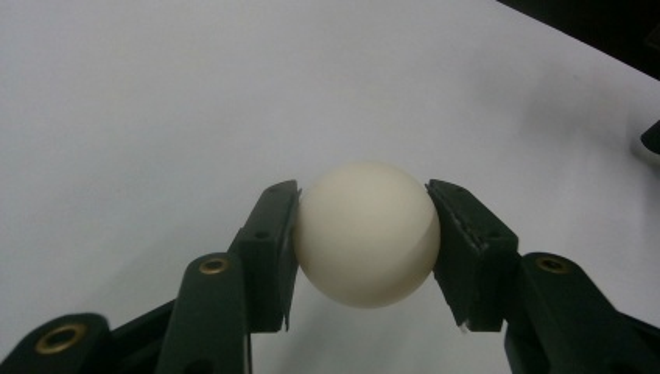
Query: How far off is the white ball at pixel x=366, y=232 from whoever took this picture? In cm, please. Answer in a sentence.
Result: From the lens, the white ball at pixel x=366, y=232 is about 7.0 centimetres away.
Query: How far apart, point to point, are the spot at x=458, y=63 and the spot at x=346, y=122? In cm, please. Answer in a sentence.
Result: From the spot at x=458, y=63 to the spot at x=346, y=122 it is 14.3 centimetres.
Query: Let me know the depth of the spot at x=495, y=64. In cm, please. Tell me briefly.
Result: The spot at x=495, y=64 is at a depth of 31.0 centimetres.
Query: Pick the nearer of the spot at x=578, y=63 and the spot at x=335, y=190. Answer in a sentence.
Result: In the comparison between the spot at x=578, y=63 and the spot at x=335, y=190, the closer to the camera is the spot at x=335, y=190.
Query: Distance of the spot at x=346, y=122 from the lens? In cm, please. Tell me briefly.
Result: The scene depth at the spot at x=346, y=122 is 22.4 centimetres.
